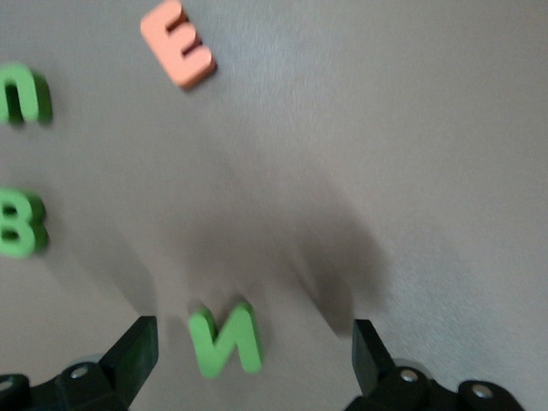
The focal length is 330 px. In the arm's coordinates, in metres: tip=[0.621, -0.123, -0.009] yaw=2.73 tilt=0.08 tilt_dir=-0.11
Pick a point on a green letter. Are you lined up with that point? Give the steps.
Green letter: at (238, 334)
Going straight down, the gripper lands at: (255, 334)
Error right in the picture ≈ -0.006 m
Error up in the picture ≈ 0.005 m
Picture right, in the arm's axes = (cos(yaw), sin(yaw)) = (cos(2.73), sin(2.73)) = (-0.916, 0.400)
Picture up, in the arm's axes = (-sin(yaw), cos(yaw)) = (-0.400, -0.916)
Move = error right × picture right + error up × picture up = -0.006 × (-0.916, 0.400) + 0.005 × (-0.400, -0.916) = (0.003, -0.007) m
New position = tip + move = (0.621, -0.123) + (0.003, -0.007) = (0.624, -0.130) m
Distance to move = √(0.003² + (-0.007)²) = 0.008 m
Lined up (within 0.02 m)? 0.008 < 0.02, so yes
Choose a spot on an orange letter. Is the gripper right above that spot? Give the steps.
Orange letter: at (172, 38)
Going straight down, the gripper lands at: (255, 334)
Error right in the picture ≈ -0.030 m
Error up in the picture ≈ 0.137 m
Picture right, in the arm's axes = (cos(yaw), sin(yaw)) = (cos(2.73), sin(2.73)) = (-0.916, 0.400)
Picture up, in the arm's axes = (-sin(yaw), cos(yaw)) = (-0.400, -0.916)
Move = error right × picture right + error up × picture up = -0.030 × (-0.916, 0.400) + 0.137 × (-0.400, -0.916) = (-0.027, -0.137) m
New position = tip + move = (0.621, -0.123) + (-0.027, -0.137) = (0.594, -0.260) m
Distance to move = √((-0.027)² + (-0.137)²) = 0.140 m
Lined up (within 0.02 m)? 0.140 ≥ 0.02, so no
